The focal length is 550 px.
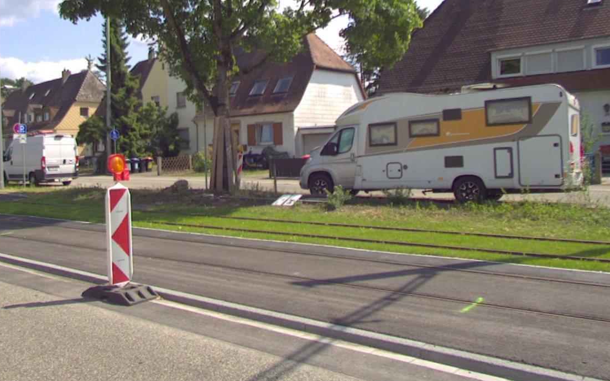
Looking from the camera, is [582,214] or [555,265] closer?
[555,265]

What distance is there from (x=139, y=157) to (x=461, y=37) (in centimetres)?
2028

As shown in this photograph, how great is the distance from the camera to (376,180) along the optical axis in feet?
49.8

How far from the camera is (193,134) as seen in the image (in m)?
38.2

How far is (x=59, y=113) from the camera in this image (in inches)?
2052

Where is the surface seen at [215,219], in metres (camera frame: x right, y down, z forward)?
(-2.14, 0.68, 12.98)

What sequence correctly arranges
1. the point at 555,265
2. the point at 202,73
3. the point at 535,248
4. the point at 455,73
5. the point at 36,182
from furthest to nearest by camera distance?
the point at 455,73 → the point at 36,182 → the point at 202,73 → the point at 535,248 → the point at 555,265

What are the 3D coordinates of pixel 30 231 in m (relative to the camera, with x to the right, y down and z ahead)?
(-5.98, 0.90, 11.35)

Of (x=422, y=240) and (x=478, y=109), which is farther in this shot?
(x=478, y=109)

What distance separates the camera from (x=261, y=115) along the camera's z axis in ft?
112

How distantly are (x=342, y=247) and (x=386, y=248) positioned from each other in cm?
71

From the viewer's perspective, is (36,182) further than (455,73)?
No

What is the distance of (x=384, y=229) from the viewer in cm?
1111

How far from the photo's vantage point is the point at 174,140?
39.3 metres

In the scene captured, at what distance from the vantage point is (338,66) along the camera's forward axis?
122ft

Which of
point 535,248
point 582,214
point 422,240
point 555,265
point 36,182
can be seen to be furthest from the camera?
point 36,182

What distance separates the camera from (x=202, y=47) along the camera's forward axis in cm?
1804

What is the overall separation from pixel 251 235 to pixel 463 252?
376 cm

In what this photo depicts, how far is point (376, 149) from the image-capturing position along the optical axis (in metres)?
15.1

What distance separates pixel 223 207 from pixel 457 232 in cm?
666

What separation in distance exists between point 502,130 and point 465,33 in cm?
1830

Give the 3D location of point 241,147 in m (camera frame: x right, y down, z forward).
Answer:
(-2.08, -1.34, 17.81)

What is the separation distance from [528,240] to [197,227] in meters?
6.25
